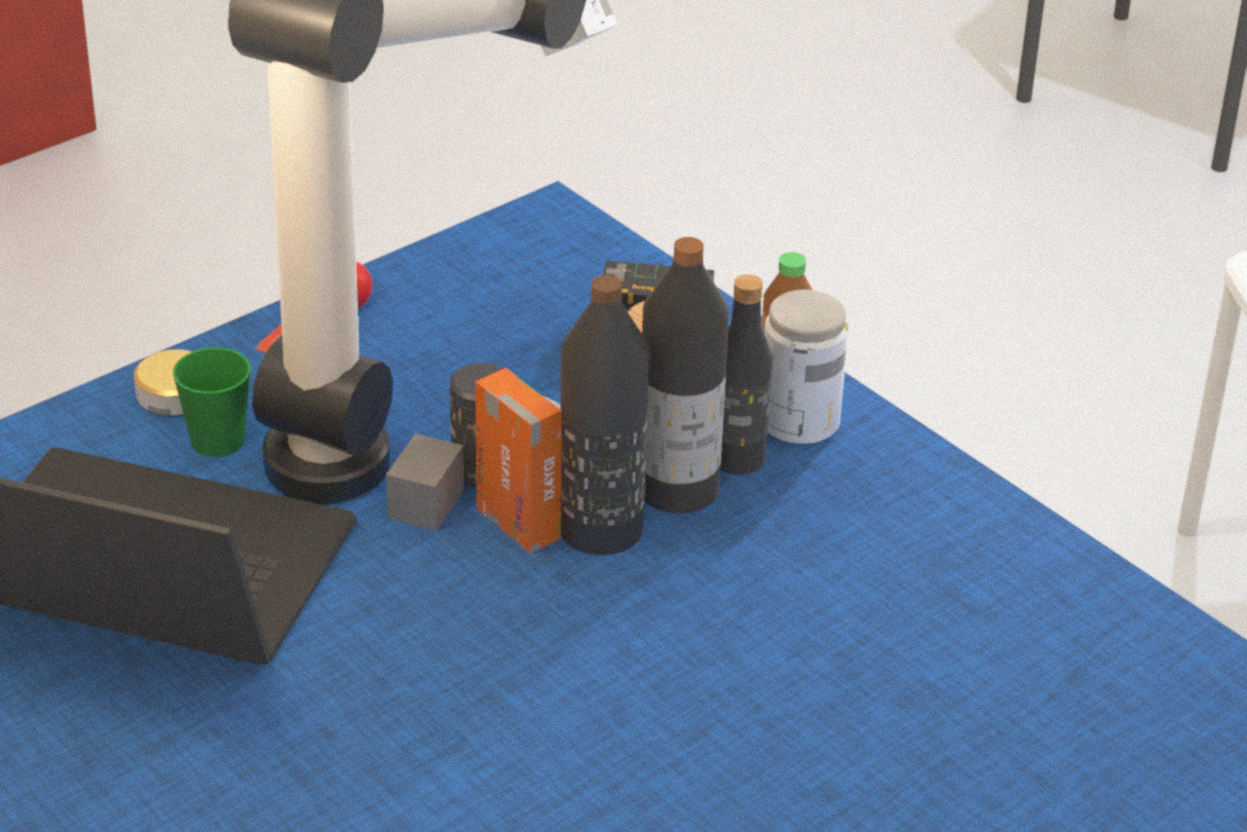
In this image, the depth of the surface at (343, 531) is roughly 2.8 meters.
The distance of the jar @ (806, 365) from the bottle @ (685, 383) is about 0.2 meters.
The straight-line distance between the surface at (499, 525) and the surface at (335, 305) is 0.3 meters.
Of the surface at (732, 155) and the surface at (790, 355), the more distant from the viewpoint is the surface at (732, 155).
The camera sees the jar @ (806, 365) at a depth of 2.8 meters.
